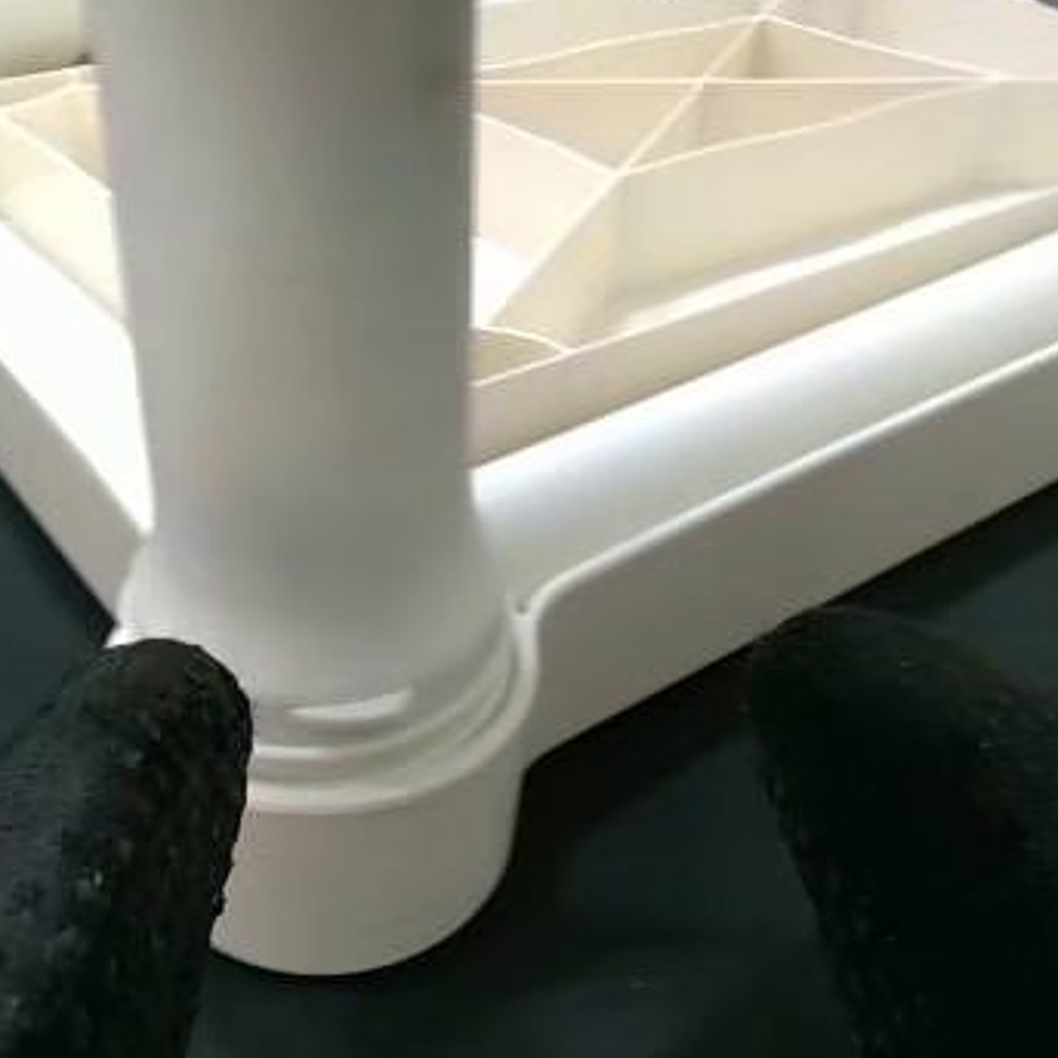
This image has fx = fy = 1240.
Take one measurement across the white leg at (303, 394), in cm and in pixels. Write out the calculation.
Actual size ≈ 3.9 cm
Endpoints: (142, 405), (465, 384)
Size in the image = √((465 − 142)² + (405 − 384)²) = 324 px
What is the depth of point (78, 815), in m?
0.070
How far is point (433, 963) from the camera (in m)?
0.170
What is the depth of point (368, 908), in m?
0.159
